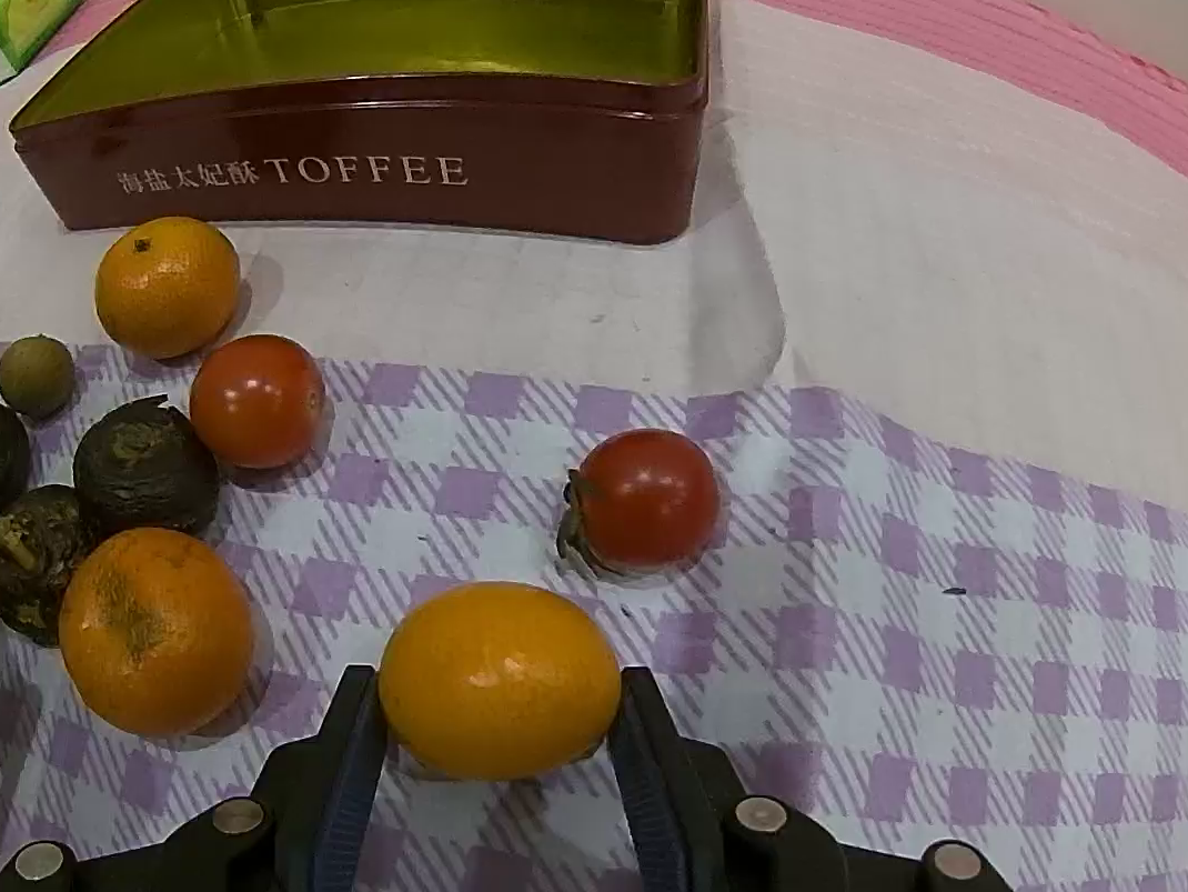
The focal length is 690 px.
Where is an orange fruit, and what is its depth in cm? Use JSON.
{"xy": [496, 680], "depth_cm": 10.1}
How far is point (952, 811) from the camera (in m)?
0.110
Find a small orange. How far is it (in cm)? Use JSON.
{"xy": [169, 279], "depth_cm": 15.2}
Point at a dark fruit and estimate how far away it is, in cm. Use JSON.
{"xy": [144, 470], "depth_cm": 13.5}
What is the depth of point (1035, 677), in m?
0.119
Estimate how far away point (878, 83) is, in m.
0.215
